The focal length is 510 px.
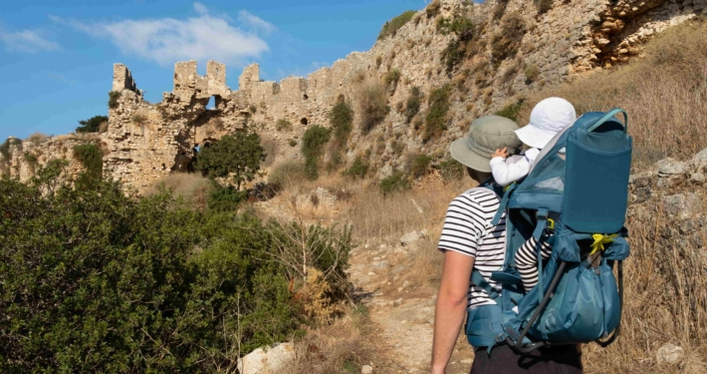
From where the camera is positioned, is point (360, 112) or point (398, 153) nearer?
point (398, 153)

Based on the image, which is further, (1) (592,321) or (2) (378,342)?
(2) (378,342)

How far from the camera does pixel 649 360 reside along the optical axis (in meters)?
3.49

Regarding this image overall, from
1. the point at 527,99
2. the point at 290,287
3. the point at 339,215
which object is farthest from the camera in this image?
the point at 339,215

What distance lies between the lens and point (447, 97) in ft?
49.5

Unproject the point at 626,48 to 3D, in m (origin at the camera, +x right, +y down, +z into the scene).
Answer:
(5.78, -2.93, 10.84)

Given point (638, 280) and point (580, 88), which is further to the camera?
point (580, 88)

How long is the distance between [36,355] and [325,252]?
3402mm

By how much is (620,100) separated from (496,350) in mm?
6680

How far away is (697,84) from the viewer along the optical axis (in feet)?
22.3

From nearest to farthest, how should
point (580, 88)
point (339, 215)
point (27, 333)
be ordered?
point (27, 333), point (580, 88), point (339, 215)

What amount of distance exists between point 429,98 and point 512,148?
1404 centimetres

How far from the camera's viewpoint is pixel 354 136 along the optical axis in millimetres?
19734

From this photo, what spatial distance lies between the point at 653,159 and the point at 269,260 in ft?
14.2

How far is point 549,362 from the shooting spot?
189 centimetres

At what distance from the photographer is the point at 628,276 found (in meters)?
4.20

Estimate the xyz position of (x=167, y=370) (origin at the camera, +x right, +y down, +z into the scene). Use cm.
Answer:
(-147, 145, 406)

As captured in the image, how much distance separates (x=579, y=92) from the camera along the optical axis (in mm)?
9344

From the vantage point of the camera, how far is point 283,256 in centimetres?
614

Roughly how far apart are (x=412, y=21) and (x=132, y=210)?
600 inches

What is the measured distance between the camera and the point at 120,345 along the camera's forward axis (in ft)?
12.7

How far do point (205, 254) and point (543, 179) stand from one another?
419 cm

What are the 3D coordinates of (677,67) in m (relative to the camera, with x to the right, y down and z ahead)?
(4.89, -1.80, 7.73)
